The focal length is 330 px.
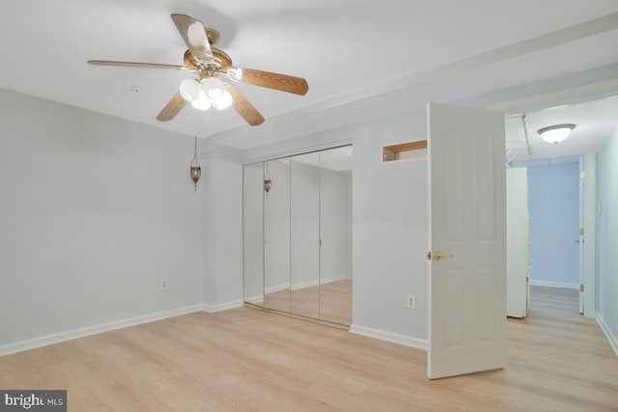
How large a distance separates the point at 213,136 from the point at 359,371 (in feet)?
11.1

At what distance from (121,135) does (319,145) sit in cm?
232

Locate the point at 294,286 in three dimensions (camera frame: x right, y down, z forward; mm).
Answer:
(-184, 1052, 4324)

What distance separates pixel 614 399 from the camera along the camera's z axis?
2.20 meters

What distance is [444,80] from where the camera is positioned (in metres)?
2.57

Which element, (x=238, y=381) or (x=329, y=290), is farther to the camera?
(x=329, y=290)

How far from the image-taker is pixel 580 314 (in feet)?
14.1

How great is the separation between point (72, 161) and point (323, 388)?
3.31m

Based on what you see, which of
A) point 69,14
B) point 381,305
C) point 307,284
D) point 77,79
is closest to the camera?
point 69,14

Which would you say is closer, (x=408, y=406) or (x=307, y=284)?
(x=408, y=406)

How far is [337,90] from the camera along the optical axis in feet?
9.93

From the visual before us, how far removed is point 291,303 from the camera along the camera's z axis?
4.36 metres

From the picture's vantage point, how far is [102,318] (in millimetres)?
3615

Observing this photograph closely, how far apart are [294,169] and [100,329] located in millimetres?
2869

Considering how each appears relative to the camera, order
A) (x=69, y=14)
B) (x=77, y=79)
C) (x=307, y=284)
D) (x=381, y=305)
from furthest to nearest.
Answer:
(x=307, y=284)
(x=381, y=305)
(x=77, y=79)
(x=69, y=14)

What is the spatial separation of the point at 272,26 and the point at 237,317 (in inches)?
133

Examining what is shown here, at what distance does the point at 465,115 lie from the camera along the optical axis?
2615mm

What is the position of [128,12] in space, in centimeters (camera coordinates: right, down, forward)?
(-104, -112, 191)

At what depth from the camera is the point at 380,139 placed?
11.3 ft

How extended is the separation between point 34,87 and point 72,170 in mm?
840

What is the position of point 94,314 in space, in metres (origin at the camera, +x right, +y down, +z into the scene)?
(-2.31, 1.16, 3.55)

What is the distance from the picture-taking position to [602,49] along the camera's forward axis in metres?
2.10
